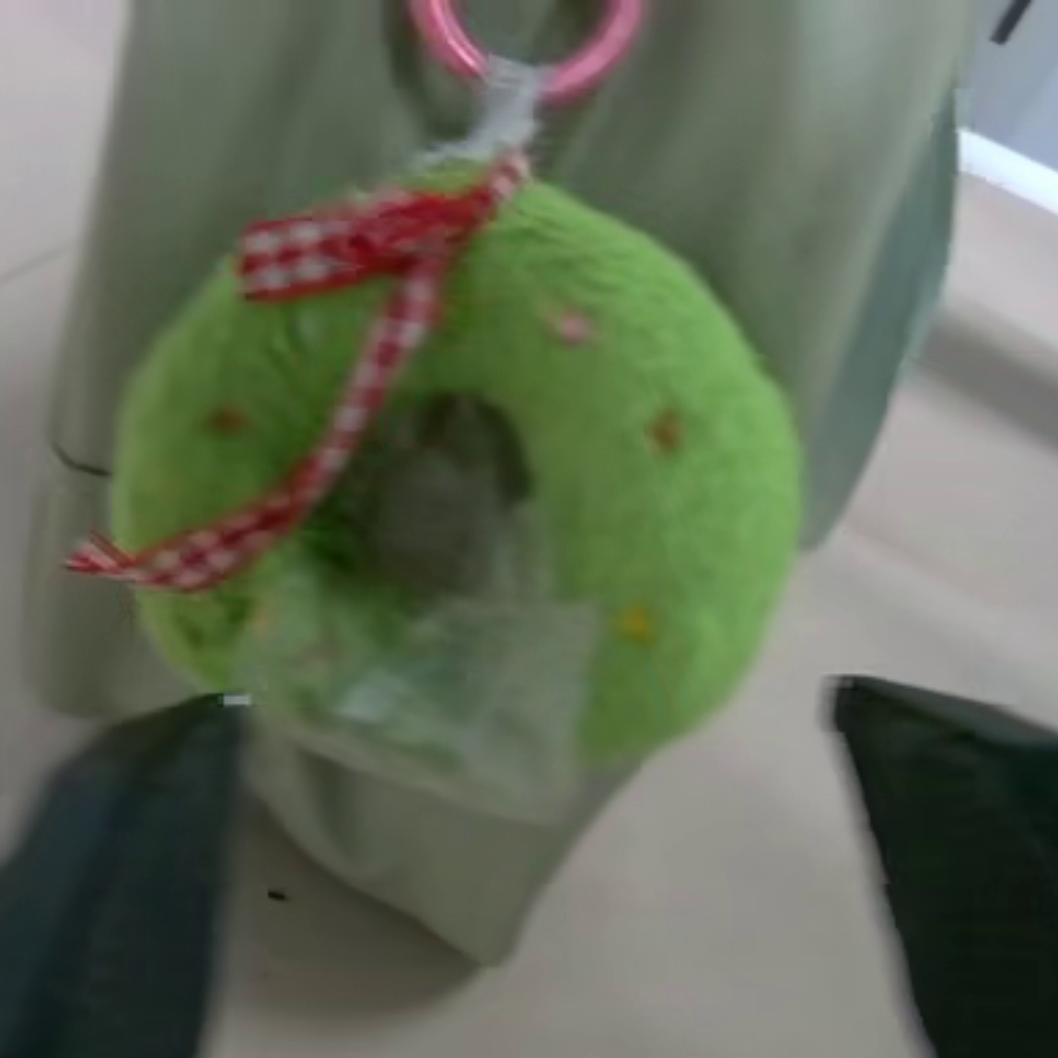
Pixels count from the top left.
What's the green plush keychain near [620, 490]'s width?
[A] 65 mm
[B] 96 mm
[A] 65 mm
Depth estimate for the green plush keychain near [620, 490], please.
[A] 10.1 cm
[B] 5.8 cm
[A] 10.1 cm
